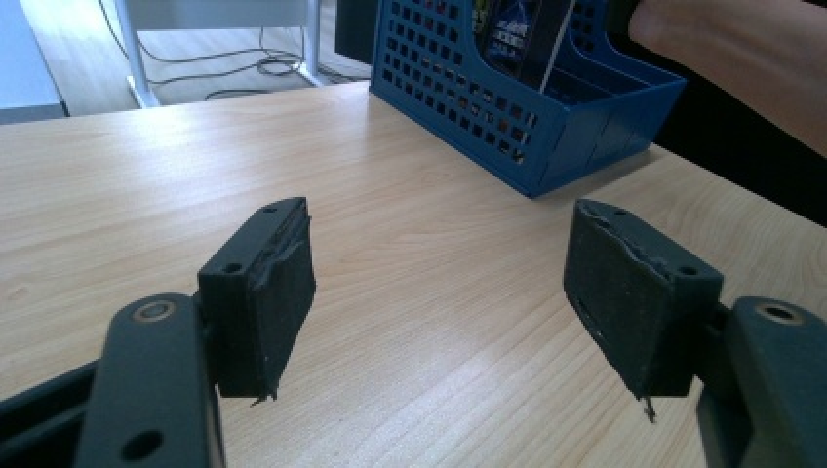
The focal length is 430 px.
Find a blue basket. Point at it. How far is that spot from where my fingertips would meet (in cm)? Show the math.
Where the fingertips would meet: at (432, 215), depth: about 10.8 cm
Blue basket: at (539, 137), depth: about 36.5 cm
Ahead = object depth - fingertip depth = 36.5 - 10.8 = 25.7 cm
Right of the fingertips: about 10.4 cm
Down from the fingertips: about -7.9 cm
Distance = sqrt(ahead^2 + right^2 + down^2) = sqrt(25.7^2 + 10.4^2 + (-7.9)^2) = 28.8 cm
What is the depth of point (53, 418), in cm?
6.1
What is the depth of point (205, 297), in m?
0.073
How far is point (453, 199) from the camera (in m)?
0.368
